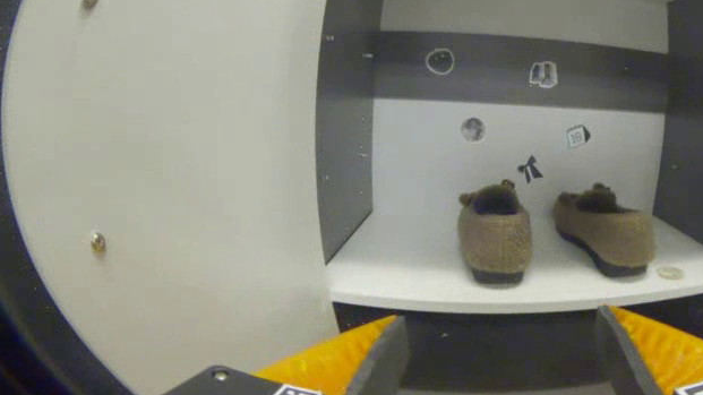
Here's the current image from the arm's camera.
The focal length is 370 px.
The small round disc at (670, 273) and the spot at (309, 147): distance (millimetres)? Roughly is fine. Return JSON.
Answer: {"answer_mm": 436}
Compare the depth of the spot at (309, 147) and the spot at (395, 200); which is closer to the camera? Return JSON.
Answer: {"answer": "spot at (309, 147)"}
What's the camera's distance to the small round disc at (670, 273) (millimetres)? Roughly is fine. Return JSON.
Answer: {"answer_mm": 296}
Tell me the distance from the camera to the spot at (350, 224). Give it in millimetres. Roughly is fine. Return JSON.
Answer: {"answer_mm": 508}
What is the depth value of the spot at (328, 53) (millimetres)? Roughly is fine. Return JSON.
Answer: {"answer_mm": 358}
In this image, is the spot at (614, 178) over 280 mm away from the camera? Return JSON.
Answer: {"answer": true}
